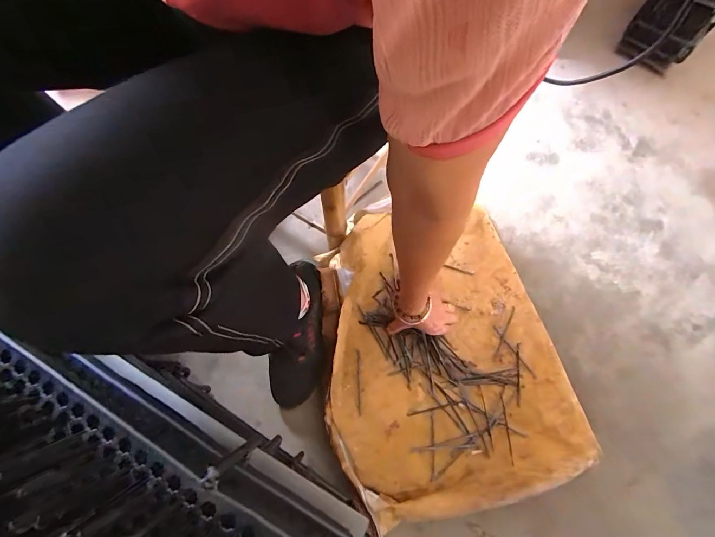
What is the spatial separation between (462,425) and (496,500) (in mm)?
113

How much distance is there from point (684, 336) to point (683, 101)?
0.626 metres

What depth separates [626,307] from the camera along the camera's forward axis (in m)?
0.661

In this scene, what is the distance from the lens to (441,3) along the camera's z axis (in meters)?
0.131

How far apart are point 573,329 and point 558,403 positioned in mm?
152

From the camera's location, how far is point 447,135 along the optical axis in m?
0.195

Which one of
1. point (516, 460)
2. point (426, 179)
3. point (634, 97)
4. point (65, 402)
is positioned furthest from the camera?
point (634, 97)

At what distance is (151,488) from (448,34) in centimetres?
26.4

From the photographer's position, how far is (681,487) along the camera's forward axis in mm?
608

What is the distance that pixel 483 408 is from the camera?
585 millimetres

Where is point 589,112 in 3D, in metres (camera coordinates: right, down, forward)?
(0.567, -0.382, 0.825)

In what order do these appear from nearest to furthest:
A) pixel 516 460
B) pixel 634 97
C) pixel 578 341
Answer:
pixel 516 460 → pixel 578 341 → pixel 634 97

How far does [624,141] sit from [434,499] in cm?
87.6

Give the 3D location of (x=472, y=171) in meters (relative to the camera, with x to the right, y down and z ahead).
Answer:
(0.091, -0.077, 0.267)

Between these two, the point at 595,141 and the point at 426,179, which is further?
the point at 595,141

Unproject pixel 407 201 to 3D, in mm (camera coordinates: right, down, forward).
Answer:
(48, -64, 323)

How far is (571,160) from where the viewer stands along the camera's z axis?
776 mm

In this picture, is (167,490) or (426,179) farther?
(426,179)

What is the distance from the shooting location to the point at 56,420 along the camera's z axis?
7.54 inches

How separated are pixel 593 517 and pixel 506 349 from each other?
0.292 meters

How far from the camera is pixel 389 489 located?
0.518m

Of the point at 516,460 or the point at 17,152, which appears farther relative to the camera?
the point at 516,460

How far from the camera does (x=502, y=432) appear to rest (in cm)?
55.9
